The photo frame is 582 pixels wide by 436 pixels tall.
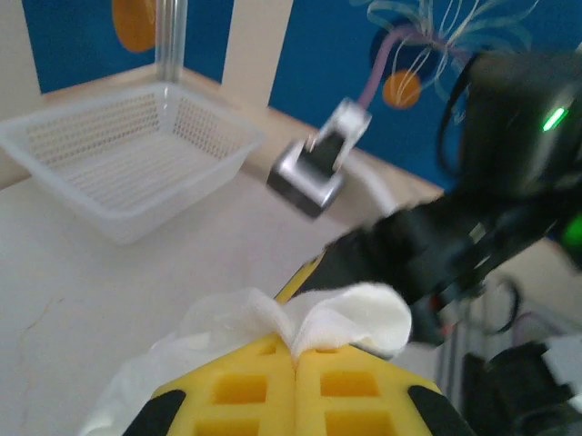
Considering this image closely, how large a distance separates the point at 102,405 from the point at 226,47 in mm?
619

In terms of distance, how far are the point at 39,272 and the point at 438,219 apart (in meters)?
0.494

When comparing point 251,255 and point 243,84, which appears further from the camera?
point 243,84

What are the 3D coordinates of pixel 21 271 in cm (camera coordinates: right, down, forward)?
(-34.9, 6.9, 45.7)

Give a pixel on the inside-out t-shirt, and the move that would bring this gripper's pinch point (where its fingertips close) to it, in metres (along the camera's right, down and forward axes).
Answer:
[350, 318], offset (0.015, -0.007, 0.004)

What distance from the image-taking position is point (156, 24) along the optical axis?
0.681 m

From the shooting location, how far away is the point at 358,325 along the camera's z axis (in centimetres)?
9.8

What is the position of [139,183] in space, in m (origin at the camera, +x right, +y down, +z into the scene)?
(-0.268, -0.059, 0.628)

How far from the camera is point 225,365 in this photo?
2.88 inches

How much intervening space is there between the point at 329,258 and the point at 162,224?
0.461 metres

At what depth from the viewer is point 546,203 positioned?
7.94 inches

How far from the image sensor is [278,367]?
7.2cm

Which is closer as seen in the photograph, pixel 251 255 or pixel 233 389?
pixel 233 389

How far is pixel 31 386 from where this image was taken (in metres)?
0.368

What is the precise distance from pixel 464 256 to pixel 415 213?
0.045 meters

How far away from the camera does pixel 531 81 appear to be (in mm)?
158

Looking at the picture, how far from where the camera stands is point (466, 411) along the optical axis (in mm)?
470

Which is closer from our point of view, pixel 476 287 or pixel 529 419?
pixel 476 287
